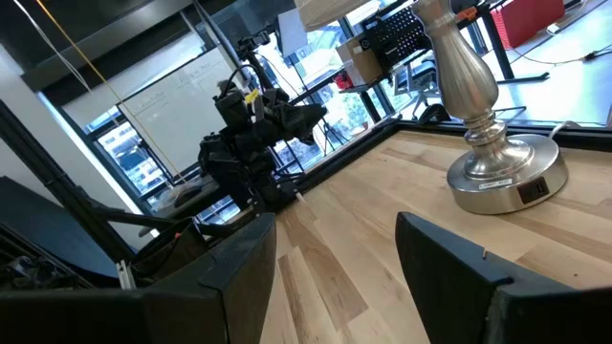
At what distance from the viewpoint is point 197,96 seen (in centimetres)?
346.1

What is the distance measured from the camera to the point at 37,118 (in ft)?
10.281

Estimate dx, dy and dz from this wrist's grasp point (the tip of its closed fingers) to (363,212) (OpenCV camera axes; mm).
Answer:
(77, 50, 419)

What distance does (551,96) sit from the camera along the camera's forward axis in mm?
2386

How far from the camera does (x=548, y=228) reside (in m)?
0.303

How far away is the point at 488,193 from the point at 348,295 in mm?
201

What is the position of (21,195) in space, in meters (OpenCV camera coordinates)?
(-2.711, 0.212, 2.856)

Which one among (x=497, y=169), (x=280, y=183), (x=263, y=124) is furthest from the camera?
(x=280, y=183)

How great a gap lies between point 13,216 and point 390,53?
3.295m

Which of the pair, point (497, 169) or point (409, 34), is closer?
point (497, 169)

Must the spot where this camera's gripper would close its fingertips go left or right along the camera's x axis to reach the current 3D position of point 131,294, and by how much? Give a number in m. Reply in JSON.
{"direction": "left", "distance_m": 0.031}

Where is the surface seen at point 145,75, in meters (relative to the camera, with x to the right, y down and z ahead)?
(-1.900, -1.112, 3.504)

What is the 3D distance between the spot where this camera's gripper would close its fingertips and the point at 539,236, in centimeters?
28.9

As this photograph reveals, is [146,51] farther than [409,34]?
Yes

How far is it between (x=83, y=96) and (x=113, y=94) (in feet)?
0.985

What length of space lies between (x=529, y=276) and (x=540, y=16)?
4.715 meters

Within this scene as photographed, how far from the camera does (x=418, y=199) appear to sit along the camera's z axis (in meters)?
0.475

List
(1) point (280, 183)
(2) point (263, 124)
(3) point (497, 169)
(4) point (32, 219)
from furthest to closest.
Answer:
(4) point (32, 219), (1) point (280, 183), (2) point (263, 124), (3) point (497, 169)

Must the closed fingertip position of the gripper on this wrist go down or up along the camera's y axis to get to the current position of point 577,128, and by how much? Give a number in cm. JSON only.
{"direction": "up", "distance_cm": 7.4}

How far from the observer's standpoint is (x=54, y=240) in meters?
2.579

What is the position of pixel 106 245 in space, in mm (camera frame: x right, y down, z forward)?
(-465, 164, 693)

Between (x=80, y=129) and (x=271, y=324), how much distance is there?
4.014 meters

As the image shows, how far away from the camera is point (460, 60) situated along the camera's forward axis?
33.1 cm

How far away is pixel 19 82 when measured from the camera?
3.086 m

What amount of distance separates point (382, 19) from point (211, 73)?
201.3 centimetres

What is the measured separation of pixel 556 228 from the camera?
29.8 cm
